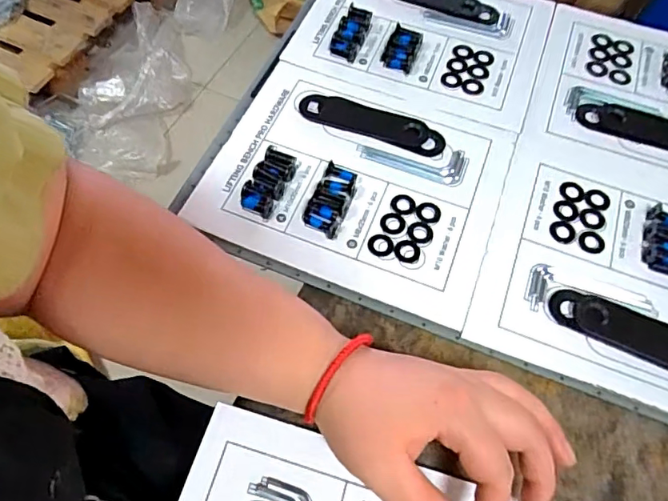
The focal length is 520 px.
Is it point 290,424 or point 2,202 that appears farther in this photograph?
point 290,424

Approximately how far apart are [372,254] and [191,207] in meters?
0.144

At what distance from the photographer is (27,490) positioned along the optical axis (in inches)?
8.00

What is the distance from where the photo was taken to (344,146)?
43.9 cm

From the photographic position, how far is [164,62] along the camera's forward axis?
4.370ft

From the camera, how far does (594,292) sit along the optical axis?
14.99 inches

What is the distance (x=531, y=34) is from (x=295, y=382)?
0.414 metres

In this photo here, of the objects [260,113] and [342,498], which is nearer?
[342,498]

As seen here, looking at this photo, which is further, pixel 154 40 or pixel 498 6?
pixel 154 40

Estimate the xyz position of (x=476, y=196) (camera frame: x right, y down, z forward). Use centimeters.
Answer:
(11.3, -4.3, 41.8)

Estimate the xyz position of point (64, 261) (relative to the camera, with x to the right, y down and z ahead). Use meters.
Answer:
(-0.154, 0.006, 0.290)

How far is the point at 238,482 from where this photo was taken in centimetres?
30.9

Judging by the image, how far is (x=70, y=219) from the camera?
0.297 meters

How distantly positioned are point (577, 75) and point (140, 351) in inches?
17.54

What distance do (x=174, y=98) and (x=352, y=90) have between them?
41.52 inches

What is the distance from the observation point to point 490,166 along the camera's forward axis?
0.435 metres

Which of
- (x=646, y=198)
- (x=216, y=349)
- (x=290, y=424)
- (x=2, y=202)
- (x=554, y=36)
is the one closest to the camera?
(x=2, y=202)

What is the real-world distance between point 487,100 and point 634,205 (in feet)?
0.490

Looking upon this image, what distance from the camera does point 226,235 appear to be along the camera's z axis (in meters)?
0.387

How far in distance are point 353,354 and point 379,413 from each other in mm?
37

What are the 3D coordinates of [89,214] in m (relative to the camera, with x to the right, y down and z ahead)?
(-0.146, -0.022, 0.303)

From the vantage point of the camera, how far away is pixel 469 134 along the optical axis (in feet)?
1.480

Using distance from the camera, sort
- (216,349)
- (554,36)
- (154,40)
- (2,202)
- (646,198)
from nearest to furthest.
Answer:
(2,202)
(216,349)
(646,198)
(554,36)
(154,40)
